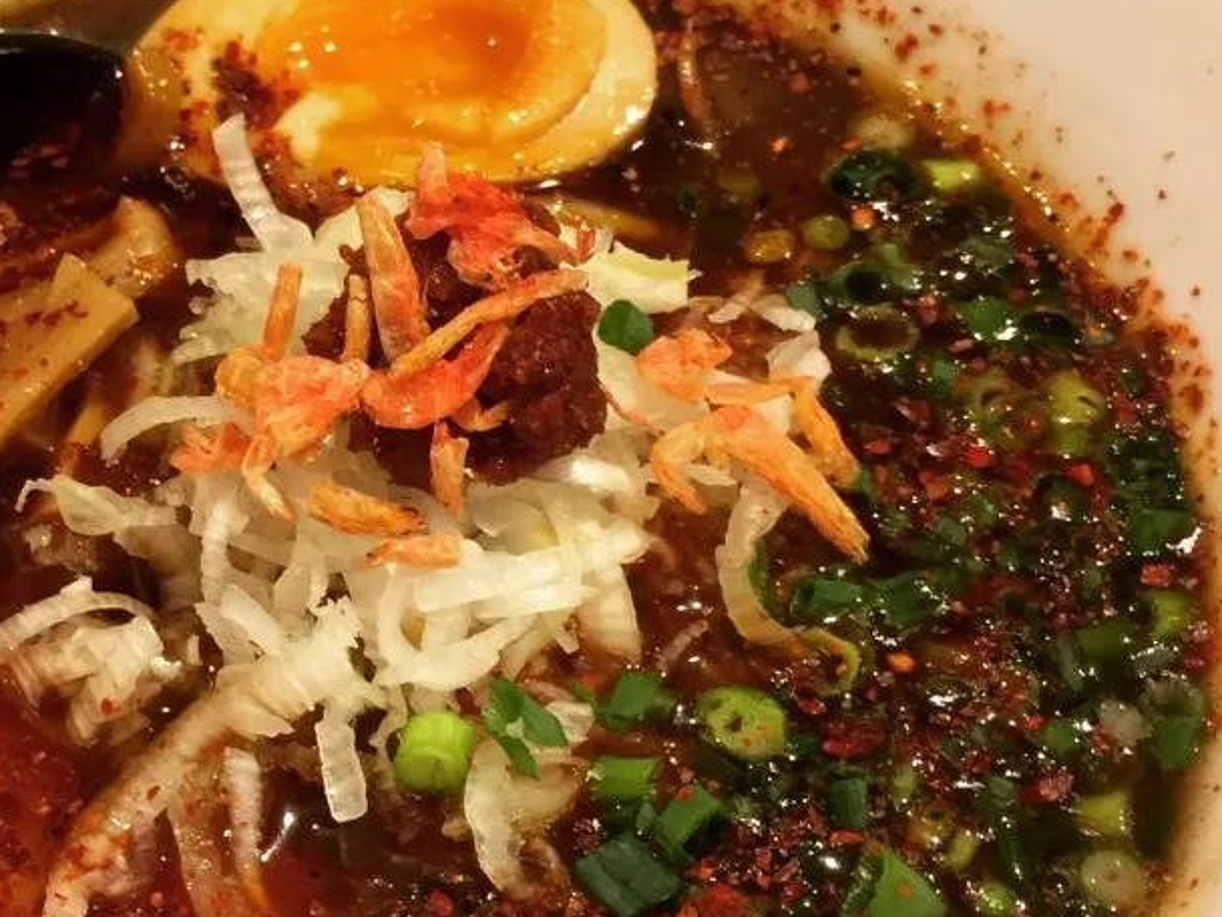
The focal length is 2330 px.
> Of the soft-boiled egg half and the ramen, is the latter farther from the camera?
a. No
b. Yes
a
> Where along the depth axis is pixel (1212, 777), counting from the camera?
a. 59 mm
b. 208 mm
c. 110 mm
b
> From the camera, how far is the chopped green onion at pixel (626, 877)?
a. 130 mm
b. 210 mm
c. 80 mm
d. 49 mm
b
> So is pixel (1017, 184) further from the camera than 200 mm, would you say?
a. Yes
b. No
a
> Is the camera more than 500 mm away from pixel (1160, 710)?
a. No
b. Yes
a
> At what distance from the camera does pixel (1058, 775) appear?
a. 214 mm
b. 432 mm
a
